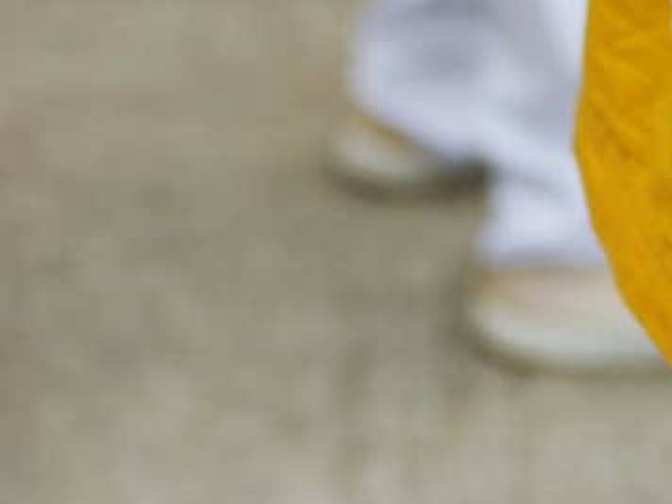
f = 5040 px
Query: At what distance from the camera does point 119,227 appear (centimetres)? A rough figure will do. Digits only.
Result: 407
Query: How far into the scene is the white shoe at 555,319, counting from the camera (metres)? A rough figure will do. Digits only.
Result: 3.80
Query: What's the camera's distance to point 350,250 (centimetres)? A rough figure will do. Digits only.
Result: 403
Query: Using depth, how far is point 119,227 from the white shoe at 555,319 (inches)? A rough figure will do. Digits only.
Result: 18
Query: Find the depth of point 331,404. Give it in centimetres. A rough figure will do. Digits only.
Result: 376
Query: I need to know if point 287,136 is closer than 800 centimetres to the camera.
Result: Yes.
